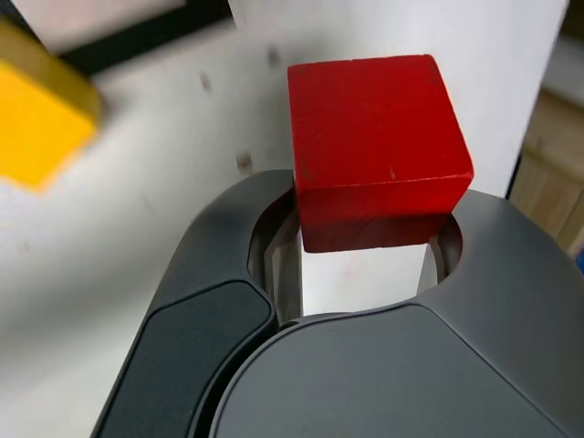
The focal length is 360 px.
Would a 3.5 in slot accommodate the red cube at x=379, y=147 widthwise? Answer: yes
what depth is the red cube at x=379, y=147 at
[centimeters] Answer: about 8.2 cm
